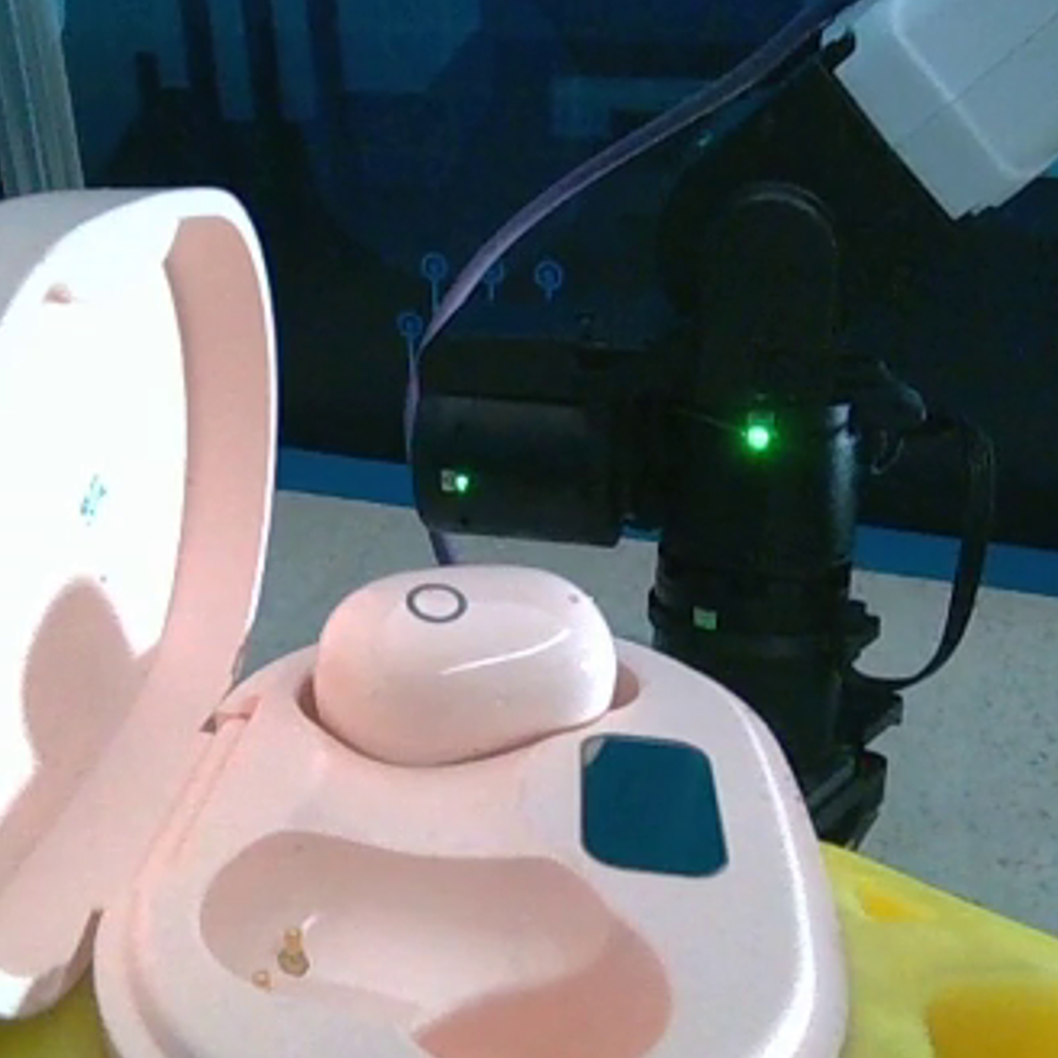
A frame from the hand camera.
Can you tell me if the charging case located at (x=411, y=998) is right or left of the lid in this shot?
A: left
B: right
B
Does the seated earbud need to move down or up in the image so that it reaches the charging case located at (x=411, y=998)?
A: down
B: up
A
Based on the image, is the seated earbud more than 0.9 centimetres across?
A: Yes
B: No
A
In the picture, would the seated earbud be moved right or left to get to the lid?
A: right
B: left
B
